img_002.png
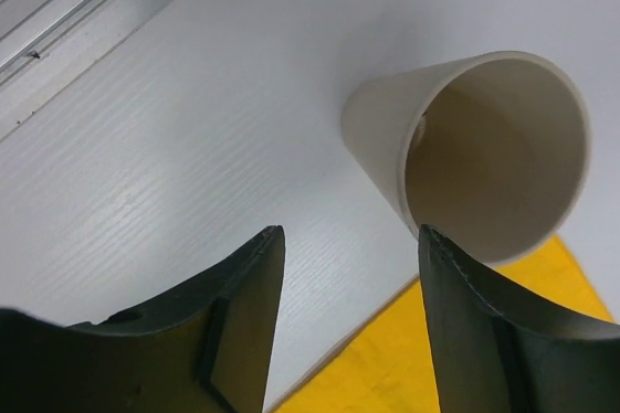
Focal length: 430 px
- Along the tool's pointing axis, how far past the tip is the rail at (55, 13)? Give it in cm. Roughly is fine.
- Close to 13 cm.
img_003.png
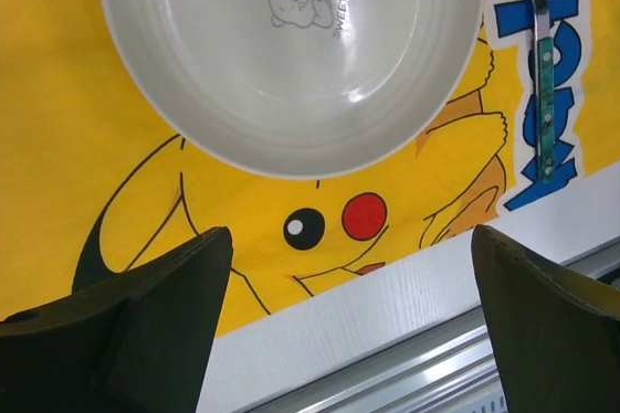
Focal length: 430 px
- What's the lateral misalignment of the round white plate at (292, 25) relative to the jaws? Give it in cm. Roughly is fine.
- 3 cm to the left.
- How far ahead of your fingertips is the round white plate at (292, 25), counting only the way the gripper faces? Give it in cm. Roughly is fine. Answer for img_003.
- Around 14 cm forward.
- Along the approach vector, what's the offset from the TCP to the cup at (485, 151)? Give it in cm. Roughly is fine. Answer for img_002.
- Something like 8 cm.
